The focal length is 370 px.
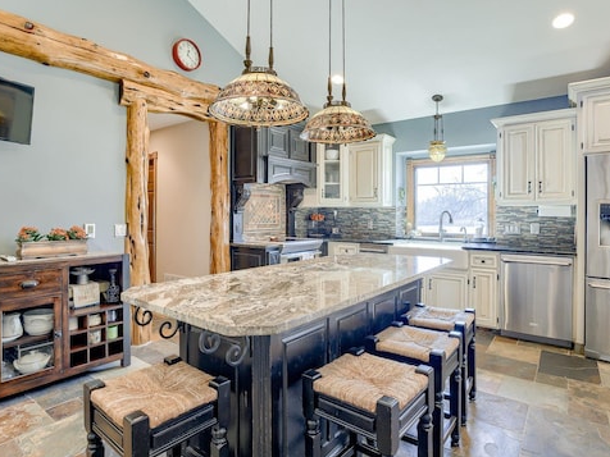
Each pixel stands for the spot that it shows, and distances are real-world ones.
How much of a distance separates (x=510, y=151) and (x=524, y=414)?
2.78 m

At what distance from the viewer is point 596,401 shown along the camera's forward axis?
2703 mm

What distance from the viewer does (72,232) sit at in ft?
9.38

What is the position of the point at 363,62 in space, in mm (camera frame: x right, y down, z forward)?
(667, -1921, 4196)

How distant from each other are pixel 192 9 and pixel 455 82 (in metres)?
3.05

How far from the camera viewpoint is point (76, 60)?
9.87 feet

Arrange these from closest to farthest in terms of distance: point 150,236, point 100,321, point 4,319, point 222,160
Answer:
point 4,319
point 100,321
point 222,160
point 150,236

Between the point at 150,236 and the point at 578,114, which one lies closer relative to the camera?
the point at 578,114

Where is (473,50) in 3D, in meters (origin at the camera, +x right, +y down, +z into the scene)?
(1.69, -1.80, 3.71)

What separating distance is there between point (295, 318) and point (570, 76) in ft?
13.8

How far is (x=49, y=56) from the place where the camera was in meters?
2.86

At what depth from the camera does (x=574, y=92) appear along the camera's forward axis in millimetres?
3602

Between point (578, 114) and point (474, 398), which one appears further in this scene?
point (578, 114)

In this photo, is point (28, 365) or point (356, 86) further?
point (356, 86)

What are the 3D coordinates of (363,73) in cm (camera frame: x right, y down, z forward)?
(70, -187, 440)

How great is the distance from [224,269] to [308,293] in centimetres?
292

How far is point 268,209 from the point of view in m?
5.47

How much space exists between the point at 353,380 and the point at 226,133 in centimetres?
359

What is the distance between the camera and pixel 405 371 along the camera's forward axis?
1648 mm

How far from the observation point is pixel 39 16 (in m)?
2.81

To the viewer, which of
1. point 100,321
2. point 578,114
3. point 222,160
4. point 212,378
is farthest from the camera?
point 222,160

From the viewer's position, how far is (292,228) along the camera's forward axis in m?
5.81

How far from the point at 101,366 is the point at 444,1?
434 centimetres
